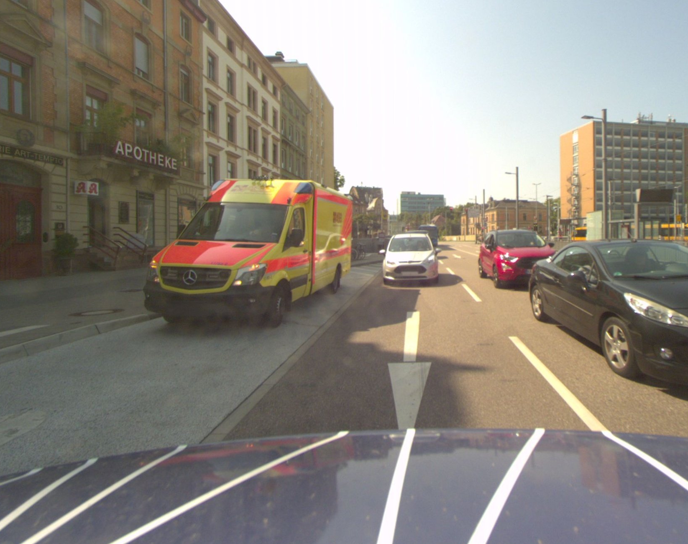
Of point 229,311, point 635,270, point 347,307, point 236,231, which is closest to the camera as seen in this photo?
point 635,270

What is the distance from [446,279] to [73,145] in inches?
603

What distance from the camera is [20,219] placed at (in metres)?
15.3

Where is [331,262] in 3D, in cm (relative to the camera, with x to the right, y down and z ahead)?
(-19, -24, 956)

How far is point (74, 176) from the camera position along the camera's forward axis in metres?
16.7

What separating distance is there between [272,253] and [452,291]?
5944mm

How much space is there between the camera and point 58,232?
16048 mm

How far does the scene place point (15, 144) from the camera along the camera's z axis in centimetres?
1426

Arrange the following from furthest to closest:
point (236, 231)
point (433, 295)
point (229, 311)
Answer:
point (433, 295) > point (236, 231) > point (229, 311)

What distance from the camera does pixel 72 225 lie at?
55.1 ft

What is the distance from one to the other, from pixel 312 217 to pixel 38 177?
12859mm

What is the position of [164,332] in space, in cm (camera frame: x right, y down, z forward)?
(-282, 96, 701)

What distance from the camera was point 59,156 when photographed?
15.8 meters

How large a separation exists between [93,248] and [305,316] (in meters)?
12.7

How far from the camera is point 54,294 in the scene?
1230 cm

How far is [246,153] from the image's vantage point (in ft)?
101

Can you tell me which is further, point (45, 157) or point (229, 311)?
point (45, 157)

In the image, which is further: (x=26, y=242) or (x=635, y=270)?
(x=26, y=242)

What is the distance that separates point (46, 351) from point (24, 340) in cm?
99

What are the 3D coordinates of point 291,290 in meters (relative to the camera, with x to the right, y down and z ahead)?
(-0.86, 0.31, 7.25)

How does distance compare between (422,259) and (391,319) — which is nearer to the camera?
(391,319)

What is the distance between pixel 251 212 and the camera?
7.33 m

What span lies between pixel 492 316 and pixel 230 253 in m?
4.91
